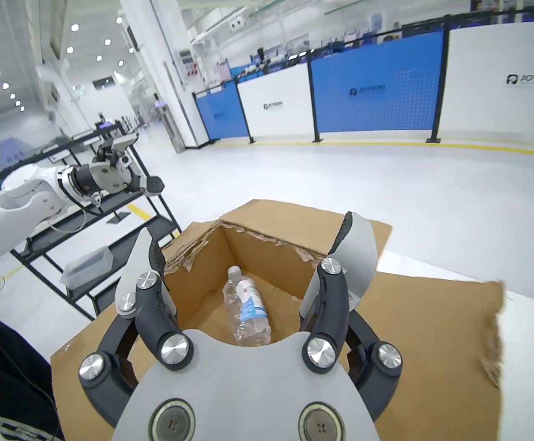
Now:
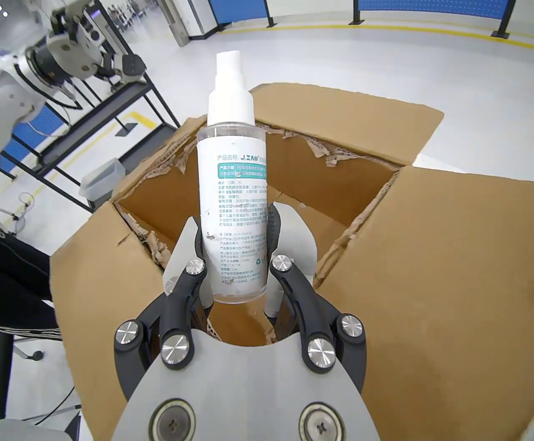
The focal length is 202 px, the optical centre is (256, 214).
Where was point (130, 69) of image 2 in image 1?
[152, 187]
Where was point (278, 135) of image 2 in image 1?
[272, 243]
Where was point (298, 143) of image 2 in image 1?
[288, 250]
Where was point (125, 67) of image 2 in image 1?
[148, 186]
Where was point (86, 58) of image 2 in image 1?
[119, 179]
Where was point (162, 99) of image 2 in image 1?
[160, 197]
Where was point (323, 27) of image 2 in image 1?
[294, 143]
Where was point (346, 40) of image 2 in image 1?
[310, 155]
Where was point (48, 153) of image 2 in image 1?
[39, 239]
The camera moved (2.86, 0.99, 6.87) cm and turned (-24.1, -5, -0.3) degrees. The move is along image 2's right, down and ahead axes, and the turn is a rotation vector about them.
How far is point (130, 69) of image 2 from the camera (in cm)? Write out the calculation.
Match in image 1: (152, 187)
Lens distortion: too large to triangulate
Estimated depth ≈ 34.1 cm
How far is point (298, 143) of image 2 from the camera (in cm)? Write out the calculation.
Match in image 1: (288, 250)
Lens distortion: small
Corrected for the turn = (288, 250) rotated by (24.1, 5, 0.3) degrees = (307, 164)
Parallax in y = 164 − 143 = 21 px
Pixels from centre = 164 − 214 = -50 px
Depth = (focal length × move down − pixels from centre × move ahead) / parallax = (202 × 0.99 − (-50) × 6.87) / 21 = (199.98 − (-343.5)) / 21 = 543.48 / 21 = 25.9 cm
